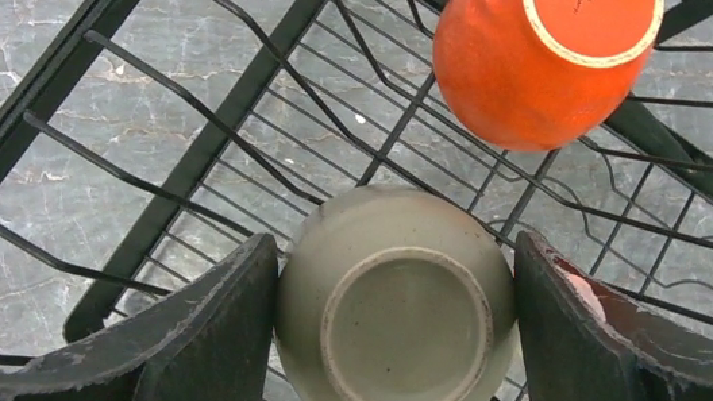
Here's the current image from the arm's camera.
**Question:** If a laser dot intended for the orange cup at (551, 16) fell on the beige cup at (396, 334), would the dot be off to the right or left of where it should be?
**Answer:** left

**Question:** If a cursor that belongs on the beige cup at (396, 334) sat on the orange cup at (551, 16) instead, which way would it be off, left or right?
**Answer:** right

